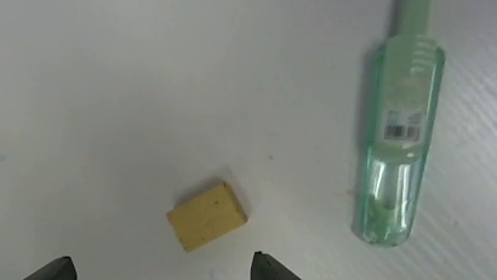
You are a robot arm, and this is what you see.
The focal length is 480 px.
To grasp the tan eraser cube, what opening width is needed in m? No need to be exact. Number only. 0.02
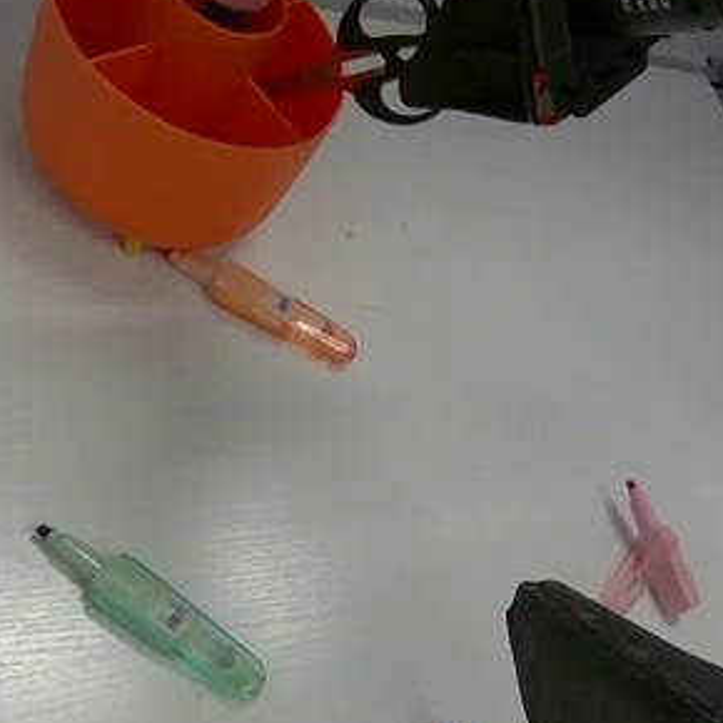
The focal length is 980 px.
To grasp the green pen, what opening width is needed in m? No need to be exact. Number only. 0.03
